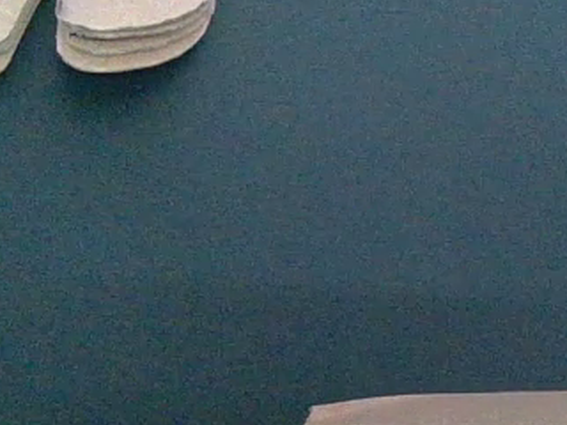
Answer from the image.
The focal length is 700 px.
Operator: camera to the spot at pixel 45,402 distance pls
Robot: 19.5 cm
Operator: How far back from the lens is the spot at pixel 123,417?
Robot: 19.9 cm
Operator: Taking 38 cm as the threshold, is the spot at pixel 64,291 beyond it from the camera? (yes/no)
Robot: no
